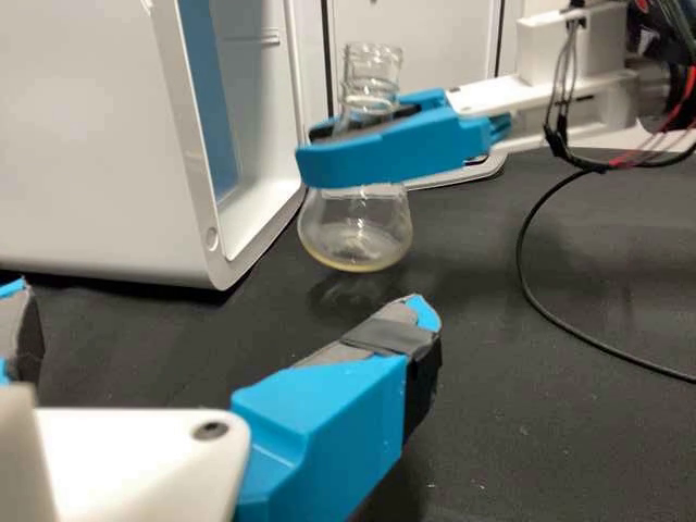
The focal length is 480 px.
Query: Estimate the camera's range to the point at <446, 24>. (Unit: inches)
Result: roughly 22.1 in
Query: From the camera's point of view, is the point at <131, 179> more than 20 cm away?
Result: yes
